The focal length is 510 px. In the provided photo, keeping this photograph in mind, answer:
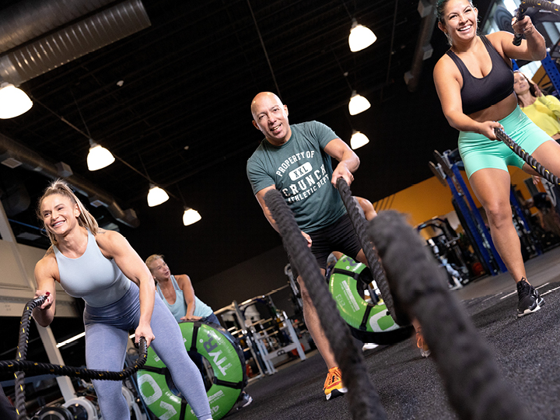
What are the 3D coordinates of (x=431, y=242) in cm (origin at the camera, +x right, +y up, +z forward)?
(265, -57, 892)

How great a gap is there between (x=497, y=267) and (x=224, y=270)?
303 inches

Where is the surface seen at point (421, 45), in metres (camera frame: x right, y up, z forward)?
(3.05, 3.55, 10.97)

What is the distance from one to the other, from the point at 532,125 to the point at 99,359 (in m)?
2.47

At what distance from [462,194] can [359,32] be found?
3.33 metres

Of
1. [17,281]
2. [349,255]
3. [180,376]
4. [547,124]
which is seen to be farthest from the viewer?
[17,281]

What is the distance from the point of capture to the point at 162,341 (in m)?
2.45

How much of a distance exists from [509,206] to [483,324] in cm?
69

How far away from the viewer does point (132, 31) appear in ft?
20.5

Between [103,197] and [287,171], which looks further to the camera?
[103,197]

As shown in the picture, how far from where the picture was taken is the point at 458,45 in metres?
2.76

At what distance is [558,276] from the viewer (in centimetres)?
376

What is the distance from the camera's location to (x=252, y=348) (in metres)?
9.22

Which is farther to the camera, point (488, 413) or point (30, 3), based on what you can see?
point (30, 3)

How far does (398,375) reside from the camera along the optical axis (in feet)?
7.89

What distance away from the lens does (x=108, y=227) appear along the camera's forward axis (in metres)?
14.4

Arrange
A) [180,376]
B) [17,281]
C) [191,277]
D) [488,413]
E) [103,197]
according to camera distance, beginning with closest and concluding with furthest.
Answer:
[488,413] < [180,376] < [17,281] < [103,197] < [191,277]

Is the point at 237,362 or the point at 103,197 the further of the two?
the point at 103,197

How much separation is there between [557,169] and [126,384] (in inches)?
249

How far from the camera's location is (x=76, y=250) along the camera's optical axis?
253 cm

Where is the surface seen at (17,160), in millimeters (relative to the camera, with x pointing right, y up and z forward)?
(-4444, 836, 8653)

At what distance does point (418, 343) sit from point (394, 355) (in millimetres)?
1000

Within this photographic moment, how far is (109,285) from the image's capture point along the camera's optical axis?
250cm
